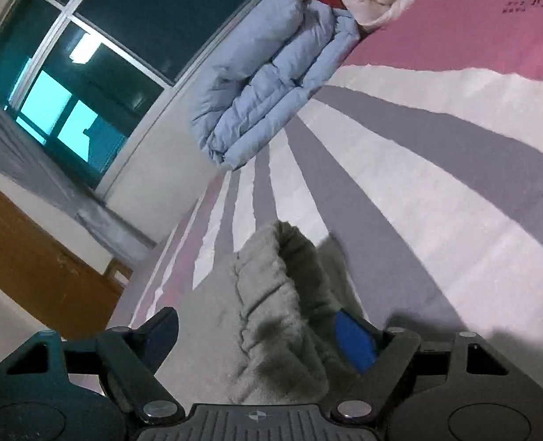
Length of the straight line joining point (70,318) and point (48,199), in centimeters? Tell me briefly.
Roughly 93 centimetres.
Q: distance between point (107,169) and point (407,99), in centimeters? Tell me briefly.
Around 182 centimetres.
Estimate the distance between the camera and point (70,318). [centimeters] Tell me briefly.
200 centimetres, roughly.
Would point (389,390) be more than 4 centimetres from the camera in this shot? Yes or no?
yes
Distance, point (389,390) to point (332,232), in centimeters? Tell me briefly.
Looks like 22 centimetres.
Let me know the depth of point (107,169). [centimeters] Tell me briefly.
176 centimetres or so.
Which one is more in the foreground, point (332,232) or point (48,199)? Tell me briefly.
Point (332,232), I think.
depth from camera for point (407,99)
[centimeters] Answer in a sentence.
I'd say 32 centimetres.
